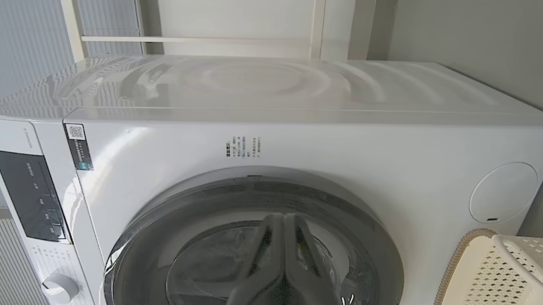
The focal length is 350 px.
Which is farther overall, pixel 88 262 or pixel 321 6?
pixel 321 6

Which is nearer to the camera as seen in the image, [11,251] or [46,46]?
[46,46]

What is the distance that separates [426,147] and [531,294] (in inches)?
12.03

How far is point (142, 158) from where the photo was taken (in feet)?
1.43

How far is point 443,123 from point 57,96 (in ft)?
1.70

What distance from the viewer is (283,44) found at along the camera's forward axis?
1137mm

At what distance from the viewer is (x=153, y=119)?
422 millimetres

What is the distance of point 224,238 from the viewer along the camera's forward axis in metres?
0.49

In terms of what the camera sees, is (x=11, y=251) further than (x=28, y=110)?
Yes

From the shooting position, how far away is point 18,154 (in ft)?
1.42

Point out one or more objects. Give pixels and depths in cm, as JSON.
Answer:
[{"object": "door", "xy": [378, 266], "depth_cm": 47.8}, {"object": "white rack", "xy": [204, 6], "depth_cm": 108.3}]

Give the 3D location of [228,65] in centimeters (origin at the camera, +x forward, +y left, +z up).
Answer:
(66.7, 8.1, 16.5)

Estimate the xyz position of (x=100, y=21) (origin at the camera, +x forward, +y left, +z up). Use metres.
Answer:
(1.059, 0.518, 0.398)

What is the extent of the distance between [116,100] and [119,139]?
0.253ft

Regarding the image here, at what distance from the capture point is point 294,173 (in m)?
0.44

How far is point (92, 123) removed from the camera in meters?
0.41

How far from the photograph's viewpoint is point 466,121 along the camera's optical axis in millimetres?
450

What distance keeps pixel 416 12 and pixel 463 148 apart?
60.4 cm
